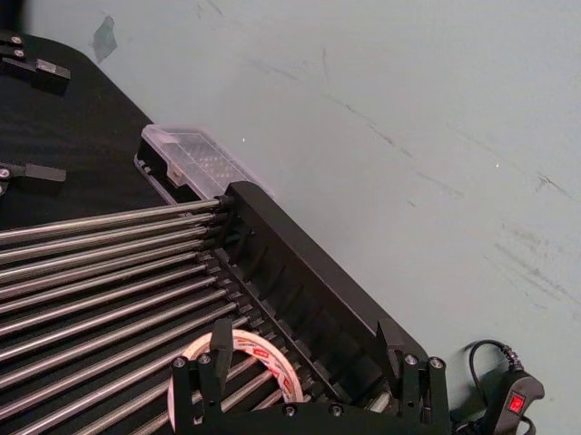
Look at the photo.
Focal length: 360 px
Is the spot at pixel (x=147, y=42) set back farther from the camera than the spot at pixel (x=510, y=282)? Answer yes or no.
Yes
Is the spot at pixel (x=513, y=128) set back farther from the camera than the spot at pixel (x=16, y=23)? Answer yes or no.
No
Is the spot at pixel (x=526, y=53) set back farther from the camera than the spot at pixel (x=427, y=36)? Answer yes or no.
No
